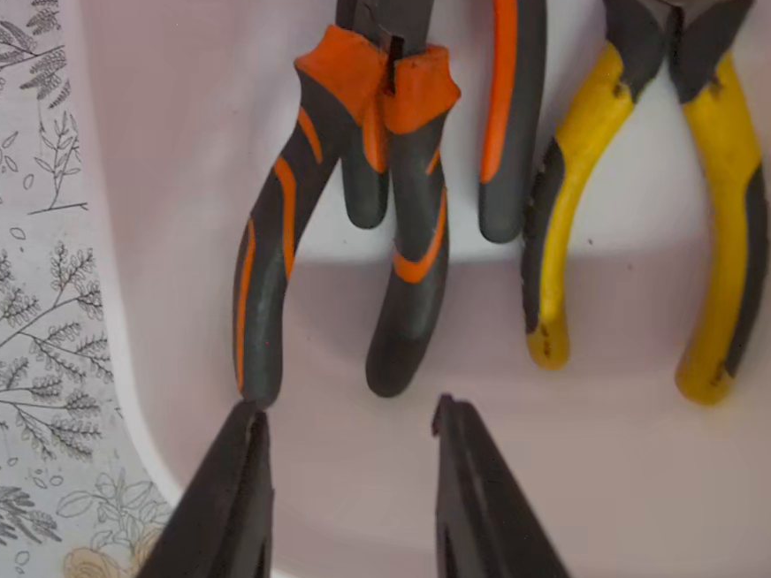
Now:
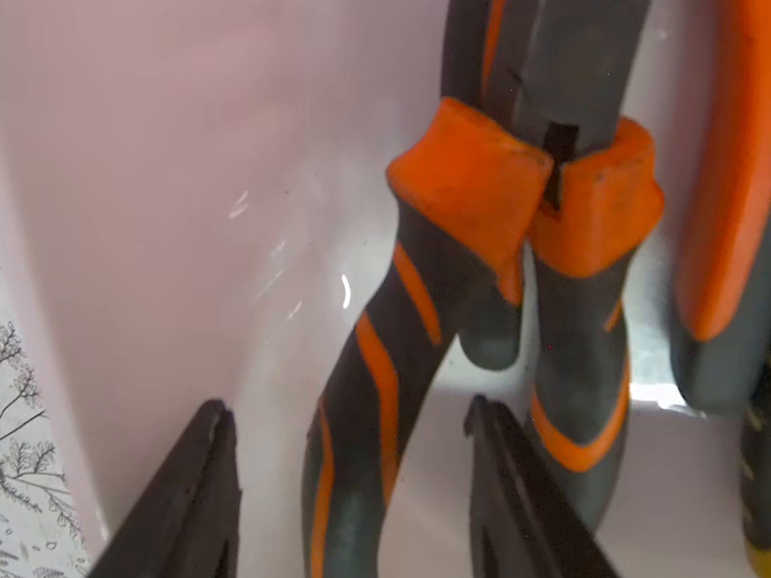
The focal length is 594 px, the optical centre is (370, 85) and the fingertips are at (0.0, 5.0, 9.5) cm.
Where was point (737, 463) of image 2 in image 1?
[519, 281]
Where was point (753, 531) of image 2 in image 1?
[527, 324]
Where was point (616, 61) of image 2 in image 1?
[423, 3]
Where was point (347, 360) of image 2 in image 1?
[267, 184]
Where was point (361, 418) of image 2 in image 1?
[273, 209]
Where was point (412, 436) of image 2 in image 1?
[302, 225]
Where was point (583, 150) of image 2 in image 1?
[407, 53]
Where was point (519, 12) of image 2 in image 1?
out of view
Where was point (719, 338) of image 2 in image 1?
[494, 178]
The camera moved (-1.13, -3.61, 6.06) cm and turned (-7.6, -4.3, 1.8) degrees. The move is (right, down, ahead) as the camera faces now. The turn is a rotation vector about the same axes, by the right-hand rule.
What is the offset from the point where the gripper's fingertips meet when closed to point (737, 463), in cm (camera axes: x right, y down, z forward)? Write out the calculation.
Same point in image 1: (519, 281)
Lens distortion: small
With the camera's turn undone = (519, 281) rotated by (7.6, 4.3, -1.8) degrees = (566, 195)
Parallax in y = 195 - 463 = -268 px
Pixels from centre = 195 - 85 = 110 px
Depth = (focal length * move down - pixels from centre * move ahead) / parallax = (594 * (-3.61) - 110 * 6.06) / (-268) = (-2144.34 - 666.6) / (-268) = -2810.94 / (-268) = 10.5 cm
Right of the camera ≈ 6.5 cm
Down from the camera ≈ 6.3 cm
From the fingertips = (right, down, depth) - fingertips = (6.5, 6.3, 10.5) - (0.0, 5.0, 9.5) = (6.5, 1.3, 1.0) cm
Between the fingers? no
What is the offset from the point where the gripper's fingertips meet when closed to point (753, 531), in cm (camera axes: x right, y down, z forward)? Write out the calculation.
Same point in image 1: (527, 324)
Lens distortion: small
With the camera's turn undone = (527, 324) rotated by (7.6, 4.3, -1.8) degrees = (574, 235)
Parallax in y = 235 - 531 = -296 px
Pixels from centre = 235 - 85 = 150 px
Depth = (focal length * move down - pixels from centre * move ahead) / parallax = (594 * (-3.61) - 150 * 6.06) / (-296) = (-2144.34 - 909) / (-296) = -3053.34 / (-296) = 10.3 cm
Right of the camera ≈ 6.7 cm
Down from the camera ≈ 7.2 cm
From the fingertips = (right, down, depth) - fingertips = (6.7, 7.2, 10.3) - (0.0, 5.0, 9.5) = (6.7, 2.2, 0.8) cm
Between the fingers? no
